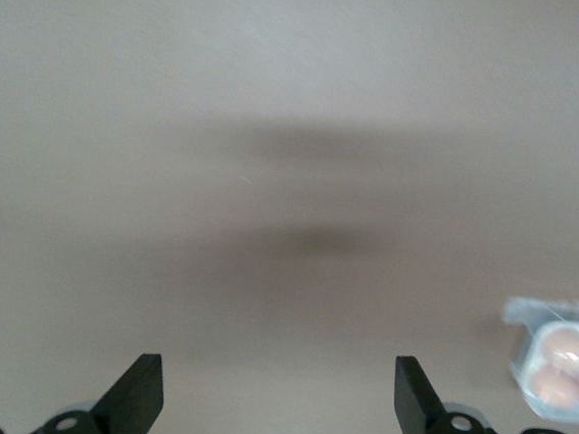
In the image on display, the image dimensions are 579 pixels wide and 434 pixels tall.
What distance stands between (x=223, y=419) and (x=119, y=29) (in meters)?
0.439

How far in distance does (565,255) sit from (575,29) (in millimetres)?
220

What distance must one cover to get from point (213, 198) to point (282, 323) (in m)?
0.157

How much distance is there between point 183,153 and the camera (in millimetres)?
380

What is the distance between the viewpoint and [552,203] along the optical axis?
0.384 meters

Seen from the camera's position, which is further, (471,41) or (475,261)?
(475,261)

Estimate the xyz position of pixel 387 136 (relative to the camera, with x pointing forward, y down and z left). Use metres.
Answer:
(0.367, -0.076, -0.092)

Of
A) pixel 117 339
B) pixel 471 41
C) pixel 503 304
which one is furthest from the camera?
pixel 117 339

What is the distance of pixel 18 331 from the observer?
45.4 cm

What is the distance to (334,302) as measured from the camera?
0.428 metres

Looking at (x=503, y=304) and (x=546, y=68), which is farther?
(x=503, y=304)

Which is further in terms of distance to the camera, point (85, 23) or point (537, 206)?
point (537, 206)

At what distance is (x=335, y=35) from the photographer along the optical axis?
340mm

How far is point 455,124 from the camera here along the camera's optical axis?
361 mm

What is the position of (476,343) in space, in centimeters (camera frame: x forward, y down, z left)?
(44.0, 14.4, -21.3)

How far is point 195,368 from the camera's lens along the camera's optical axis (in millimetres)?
462

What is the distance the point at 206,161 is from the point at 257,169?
0.049 meters

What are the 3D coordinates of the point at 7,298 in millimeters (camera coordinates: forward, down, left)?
(440, 89, 306)

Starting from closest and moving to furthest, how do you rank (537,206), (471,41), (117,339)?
(471,41) → (537,206) → (117,339)

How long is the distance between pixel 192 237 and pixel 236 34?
19.8 cm

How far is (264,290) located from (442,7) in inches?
12.45

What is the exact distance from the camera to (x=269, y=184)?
0.387 metres

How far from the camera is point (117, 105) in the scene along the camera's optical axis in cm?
36.7
